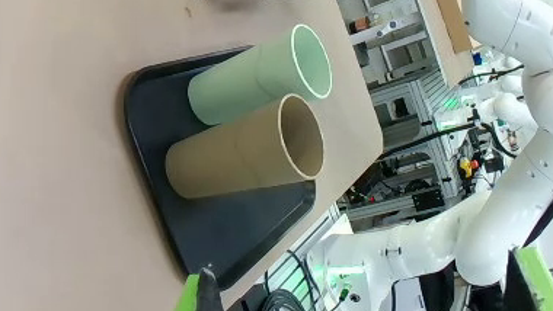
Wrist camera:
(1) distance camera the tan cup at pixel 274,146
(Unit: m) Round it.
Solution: 0.48 metres
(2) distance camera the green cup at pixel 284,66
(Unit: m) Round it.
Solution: 0.56 metres
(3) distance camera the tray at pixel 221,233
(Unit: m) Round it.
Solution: 0.61 metres
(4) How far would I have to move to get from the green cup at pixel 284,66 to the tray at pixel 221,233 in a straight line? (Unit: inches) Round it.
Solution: 9 inches
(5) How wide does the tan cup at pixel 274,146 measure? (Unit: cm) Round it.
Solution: 7 centimetres
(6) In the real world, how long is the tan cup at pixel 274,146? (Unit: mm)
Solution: 172 millimetres
